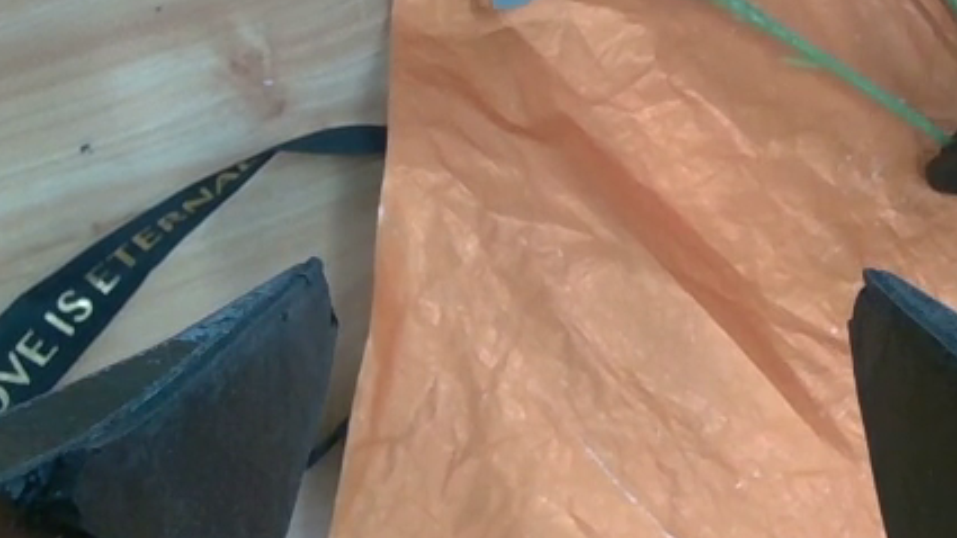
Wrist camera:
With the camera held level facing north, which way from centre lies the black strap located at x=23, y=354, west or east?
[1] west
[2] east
1
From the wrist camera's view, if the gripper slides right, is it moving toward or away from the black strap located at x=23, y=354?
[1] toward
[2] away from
2
